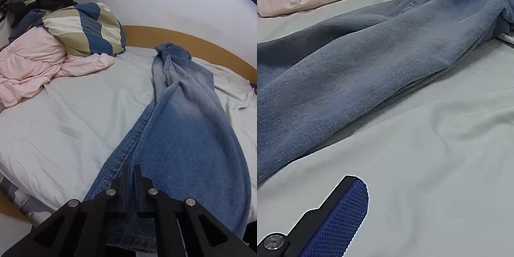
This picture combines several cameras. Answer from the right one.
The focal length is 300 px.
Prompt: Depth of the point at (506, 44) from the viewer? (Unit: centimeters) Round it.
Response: 38

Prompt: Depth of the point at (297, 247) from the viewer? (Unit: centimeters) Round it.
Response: 8

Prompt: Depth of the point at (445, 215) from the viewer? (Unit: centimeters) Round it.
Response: 18

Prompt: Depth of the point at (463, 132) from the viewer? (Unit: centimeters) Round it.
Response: 23

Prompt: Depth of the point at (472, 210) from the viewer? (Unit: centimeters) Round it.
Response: 18

